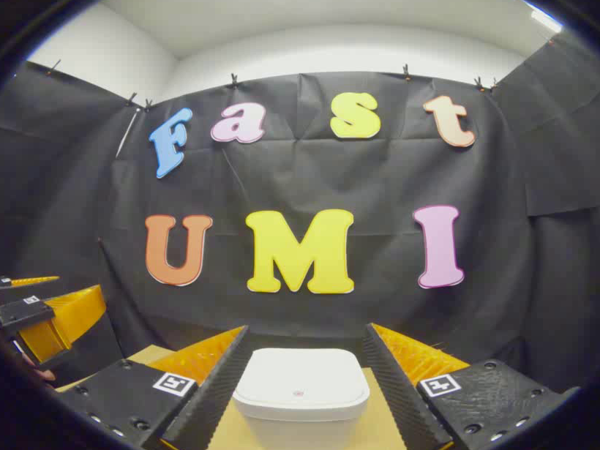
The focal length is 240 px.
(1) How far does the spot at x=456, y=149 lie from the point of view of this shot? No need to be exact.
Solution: approximately 68 cm
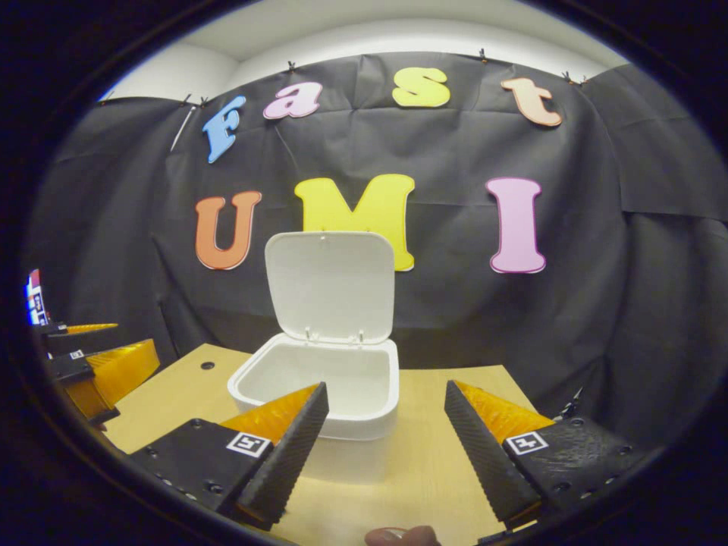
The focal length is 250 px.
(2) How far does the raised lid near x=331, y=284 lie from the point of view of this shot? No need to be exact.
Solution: approximately 35 cm
